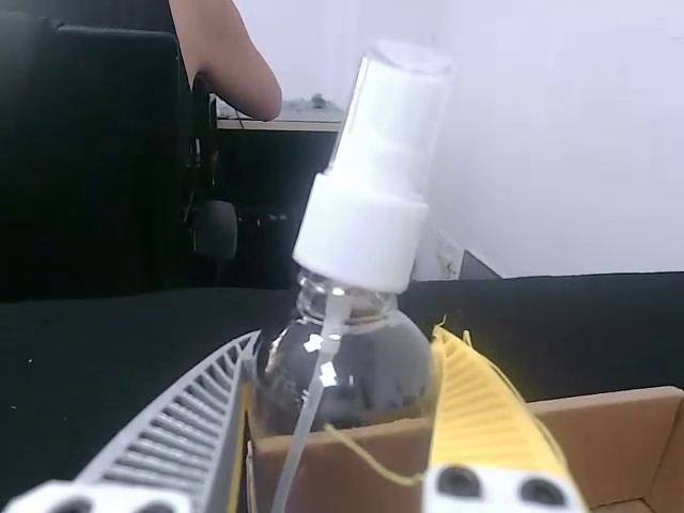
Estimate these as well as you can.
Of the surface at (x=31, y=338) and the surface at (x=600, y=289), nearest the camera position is the surface at (x=31, y=338).
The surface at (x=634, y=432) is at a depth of 18 centimetres.
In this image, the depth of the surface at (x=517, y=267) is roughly 122 centimetres.
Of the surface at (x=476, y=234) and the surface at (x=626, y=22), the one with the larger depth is the surface at (x=476, y=234).
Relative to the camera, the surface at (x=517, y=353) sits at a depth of 31 centimetres.
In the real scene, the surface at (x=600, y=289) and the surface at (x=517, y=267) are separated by 85 centimetres, point to point.
